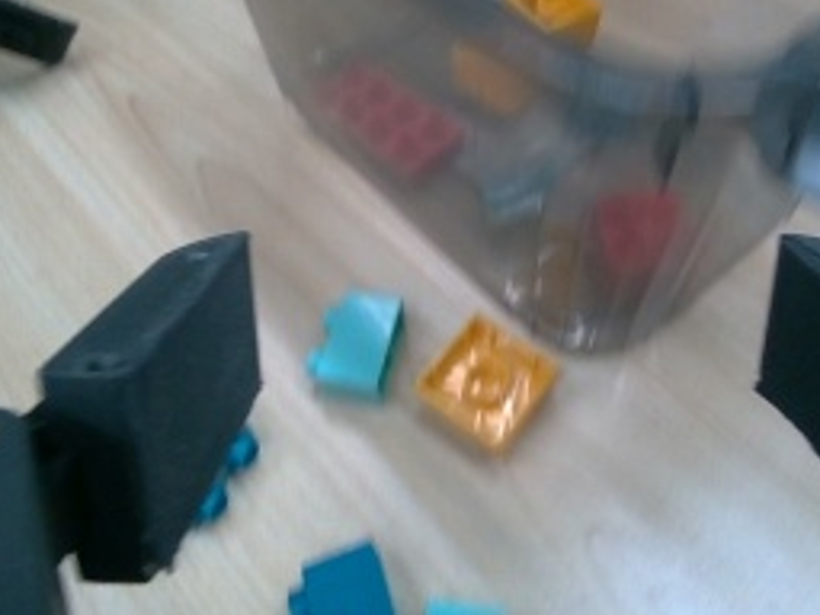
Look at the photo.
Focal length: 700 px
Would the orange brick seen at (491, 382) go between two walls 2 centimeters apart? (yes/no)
no
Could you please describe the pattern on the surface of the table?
The table has a light wood-grain pattern.
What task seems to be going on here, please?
Picking up toy bricks, perhaps to put them in a container.
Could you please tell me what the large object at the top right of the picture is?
It is a see-through plastic container with colourful pieces inside.
